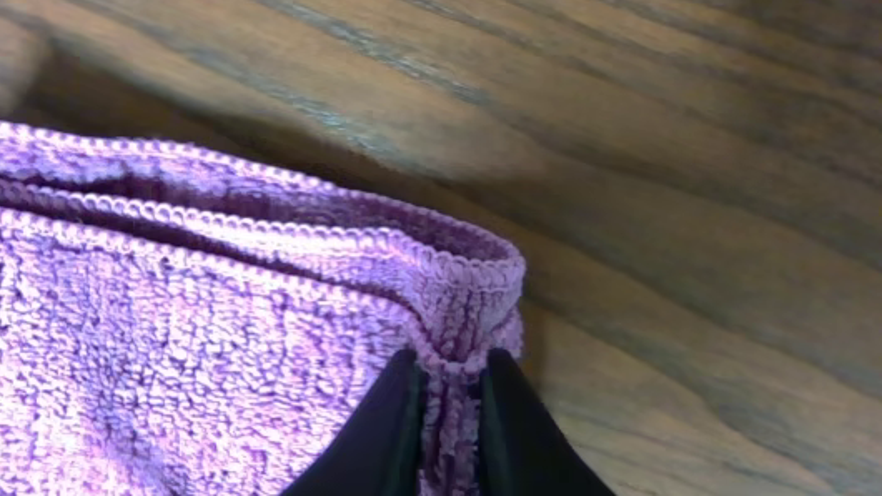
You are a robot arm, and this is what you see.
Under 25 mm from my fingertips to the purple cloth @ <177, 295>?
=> no
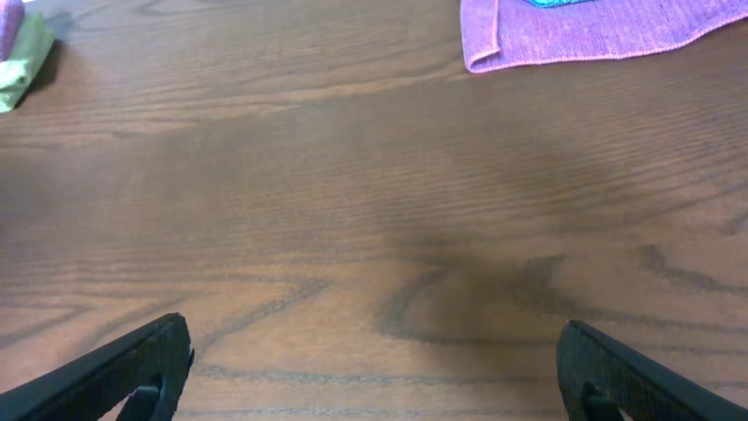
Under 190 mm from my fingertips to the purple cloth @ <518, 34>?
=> no
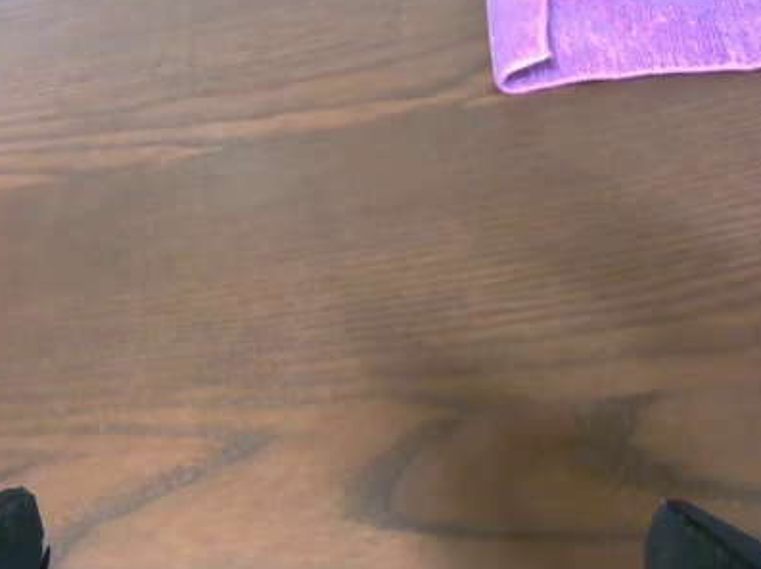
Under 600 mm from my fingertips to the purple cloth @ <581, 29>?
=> yes
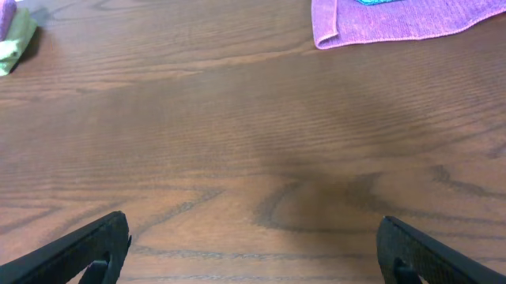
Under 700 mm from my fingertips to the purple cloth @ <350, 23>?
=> yes
